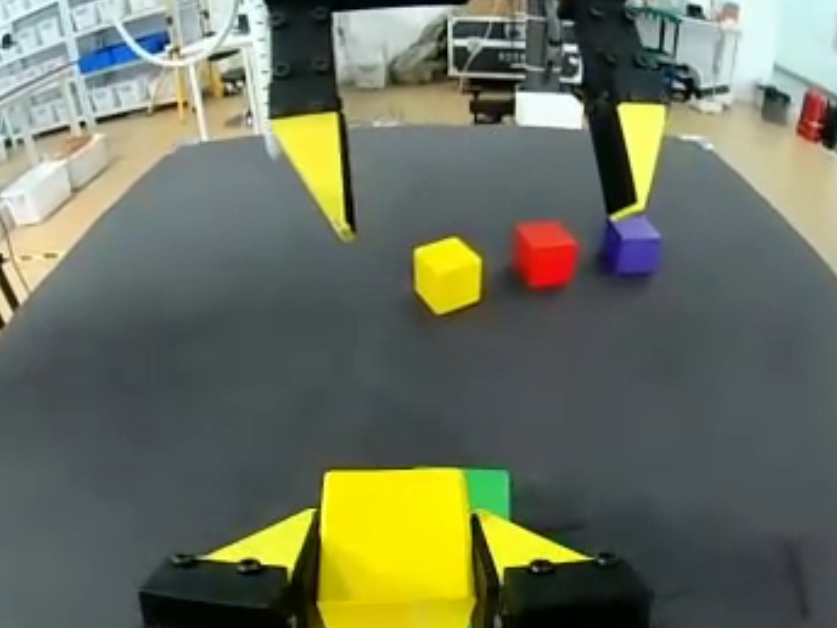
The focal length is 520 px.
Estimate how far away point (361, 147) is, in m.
0.522
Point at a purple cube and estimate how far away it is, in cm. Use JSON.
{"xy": [633, 244], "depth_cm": 31.9}
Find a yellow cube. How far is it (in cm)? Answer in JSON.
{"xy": [451, 273], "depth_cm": 29.5}
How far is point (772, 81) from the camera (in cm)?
358.8
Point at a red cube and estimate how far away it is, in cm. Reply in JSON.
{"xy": [541, 244], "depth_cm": 30.9}
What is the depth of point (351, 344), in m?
0.288
